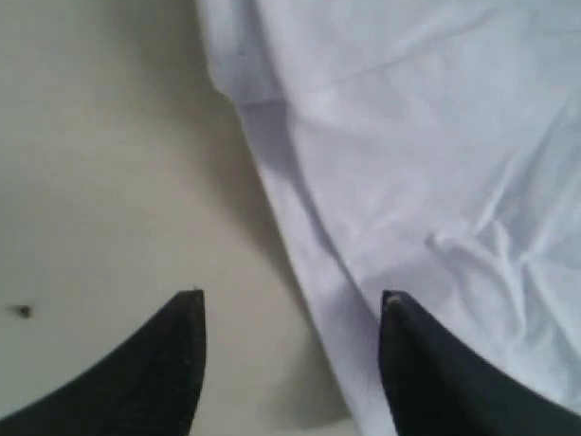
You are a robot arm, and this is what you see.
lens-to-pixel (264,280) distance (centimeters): 17.0
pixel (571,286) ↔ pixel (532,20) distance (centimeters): 11.8
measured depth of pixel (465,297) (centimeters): 19.6
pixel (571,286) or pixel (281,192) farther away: pixel (571,286)
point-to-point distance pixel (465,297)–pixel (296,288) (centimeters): 7.4
